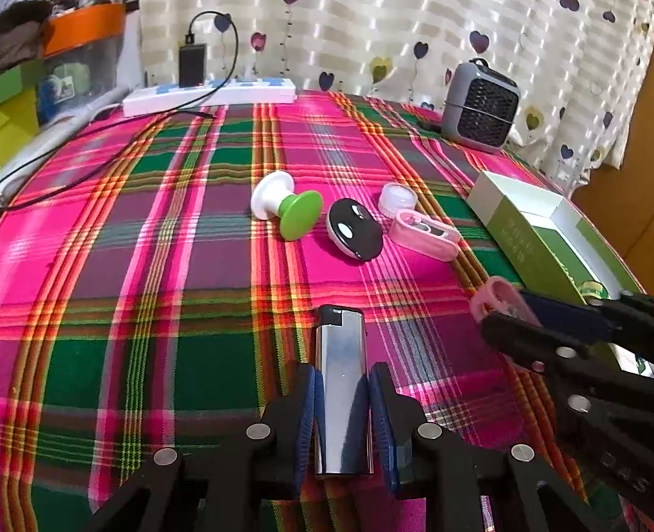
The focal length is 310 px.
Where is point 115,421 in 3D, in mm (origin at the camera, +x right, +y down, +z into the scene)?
(-91, 63, 94)

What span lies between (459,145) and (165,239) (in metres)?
0.409

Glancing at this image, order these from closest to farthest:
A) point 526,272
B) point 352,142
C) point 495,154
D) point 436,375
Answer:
point 436,375 → point 526,272 → point 352,142 → point 495,154

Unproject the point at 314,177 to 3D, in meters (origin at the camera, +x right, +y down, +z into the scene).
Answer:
(-0.011, -0.073, 0.246)

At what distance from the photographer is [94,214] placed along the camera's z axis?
18.0 cm

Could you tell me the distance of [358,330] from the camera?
0.134m

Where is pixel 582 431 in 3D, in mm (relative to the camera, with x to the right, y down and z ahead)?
(72, 45, 54)

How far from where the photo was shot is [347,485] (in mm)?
95

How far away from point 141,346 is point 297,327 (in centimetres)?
7.7

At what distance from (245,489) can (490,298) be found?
0.131 metres

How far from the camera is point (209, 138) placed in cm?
28.1

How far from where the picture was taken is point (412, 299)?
0.555 feet

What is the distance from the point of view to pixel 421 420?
7.9 centimetres

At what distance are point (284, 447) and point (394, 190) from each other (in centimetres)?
19.1

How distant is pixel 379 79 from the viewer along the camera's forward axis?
0.605 meters

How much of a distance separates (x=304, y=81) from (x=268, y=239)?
532mm

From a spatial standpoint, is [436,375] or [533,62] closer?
[436,375]

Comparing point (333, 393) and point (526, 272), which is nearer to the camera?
point (333, 393)

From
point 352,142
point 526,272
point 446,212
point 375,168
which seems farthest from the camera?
point 352,142

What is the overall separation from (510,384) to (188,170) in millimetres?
276

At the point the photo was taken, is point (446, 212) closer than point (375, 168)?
Yes

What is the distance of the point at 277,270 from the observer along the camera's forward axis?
0.552ft

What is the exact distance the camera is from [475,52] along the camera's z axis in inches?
22.62
